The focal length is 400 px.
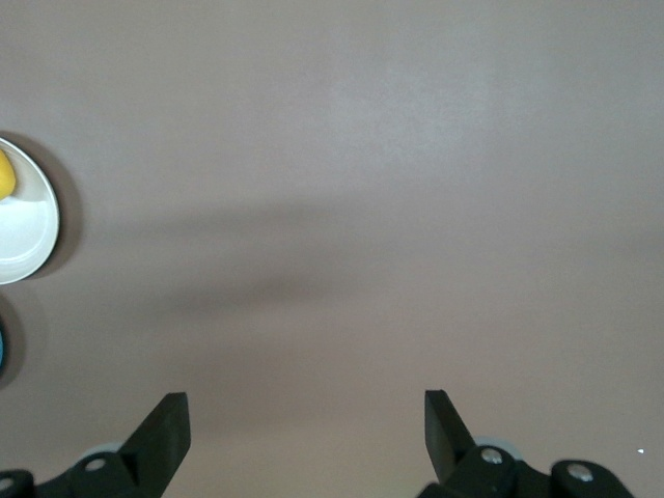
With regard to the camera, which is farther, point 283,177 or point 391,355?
point 391,355

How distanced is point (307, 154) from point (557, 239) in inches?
13.95

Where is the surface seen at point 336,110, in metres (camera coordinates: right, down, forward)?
(0.003, -0.177, 0.506)

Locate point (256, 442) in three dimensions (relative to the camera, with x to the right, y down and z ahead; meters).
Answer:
(-0.120, 0.296, 0.616)

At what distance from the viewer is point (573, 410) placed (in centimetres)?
59.8

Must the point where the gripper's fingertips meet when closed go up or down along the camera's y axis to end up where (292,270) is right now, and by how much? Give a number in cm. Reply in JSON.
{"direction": "up", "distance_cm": 3.3}

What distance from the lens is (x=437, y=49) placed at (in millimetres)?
489

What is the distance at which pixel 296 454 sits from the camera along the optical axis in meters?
0.620

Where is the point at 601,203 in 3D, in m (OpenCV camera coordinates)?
(0.354, -0.062, 0.528)

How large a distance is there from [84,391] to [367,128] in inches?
22.28

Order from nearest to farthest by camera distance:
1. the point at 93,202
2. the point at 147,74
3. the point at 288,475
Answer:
the point at 147,74 → the point at 93,202 → the point at 288,475

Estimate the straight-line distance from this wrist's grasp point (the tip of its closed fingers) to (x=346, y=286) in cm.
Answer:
39.5

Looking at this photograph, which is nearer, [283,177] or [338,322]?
[283,177]

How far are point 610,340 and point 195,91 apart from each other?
0.664 meters

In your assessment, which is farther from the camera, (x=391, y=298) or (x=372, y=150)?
(x=391, y=298)

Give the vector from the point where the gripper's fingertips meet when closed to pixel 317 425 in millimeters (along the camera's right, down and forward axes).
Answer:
(-14, 207, 445)

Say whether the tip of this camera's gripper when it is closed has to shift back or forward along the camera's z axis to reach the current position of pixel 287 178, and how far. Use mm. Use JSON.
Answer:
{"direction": "forward", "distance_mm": 362}

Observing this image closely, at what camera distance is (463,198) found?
1.735 ft

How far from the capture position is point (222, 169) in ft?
1.720

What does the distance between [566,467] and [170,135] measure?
0.536 metres

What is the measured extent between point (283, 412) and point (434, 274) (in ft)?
1.000

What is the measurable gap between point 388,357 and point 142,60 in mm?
511

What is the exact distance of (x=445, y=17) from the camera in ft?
1.577

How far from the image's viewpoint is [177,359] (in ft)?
1.923

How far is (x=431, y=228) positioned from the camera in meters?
0.538

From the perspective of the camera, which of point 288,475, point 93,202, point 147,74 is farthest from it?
point 288,475

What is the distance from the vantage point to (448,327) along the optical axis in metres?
0.570
